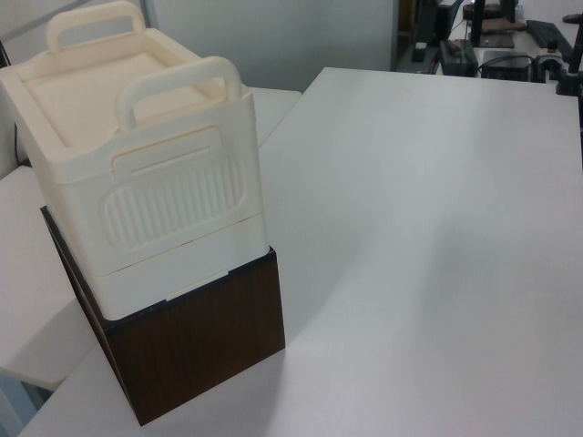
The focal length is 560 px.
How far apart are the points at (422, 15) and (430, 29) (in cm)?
2.6
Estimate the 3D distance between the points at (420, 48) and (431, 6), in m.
0.074
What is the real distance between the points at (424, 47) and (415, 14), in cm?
5.7
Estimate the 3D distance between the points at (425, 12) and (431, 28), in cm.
2.8
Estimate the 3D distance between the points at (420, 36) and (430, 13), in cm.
3.9
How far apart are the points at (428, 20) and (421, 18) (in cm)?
1.2
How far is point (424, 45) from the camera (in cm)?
93.7
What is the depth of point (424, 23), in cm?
90.1
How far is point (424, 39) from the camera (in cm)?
91.4
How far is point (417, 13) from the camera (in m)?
0.940
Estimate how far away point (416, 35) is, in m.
0.912
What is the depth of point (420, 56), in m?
0.950
